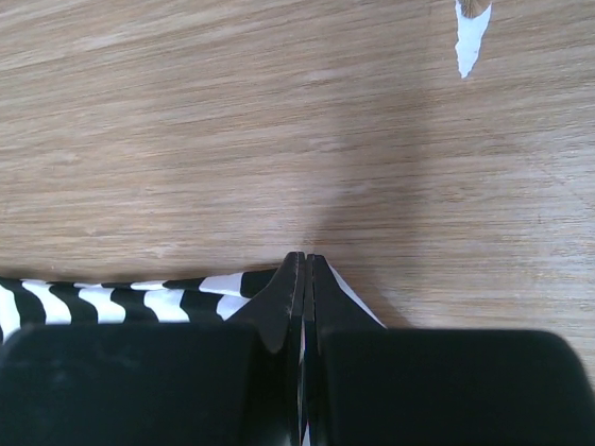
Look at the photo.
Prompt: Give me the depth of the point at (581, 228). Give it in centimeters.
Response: 12.5 cm

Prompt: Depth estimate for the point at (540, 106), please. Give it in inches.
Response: 4.7 in

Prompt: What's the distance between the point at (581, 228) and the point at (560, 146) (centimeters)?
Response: 2.7 cm

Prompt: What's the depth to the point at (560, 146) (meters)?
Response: 0.121 m

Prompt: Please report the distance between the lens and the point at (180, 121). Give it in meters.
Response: 0.164 m

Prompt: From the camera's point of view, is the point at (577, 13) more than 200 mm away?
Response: no

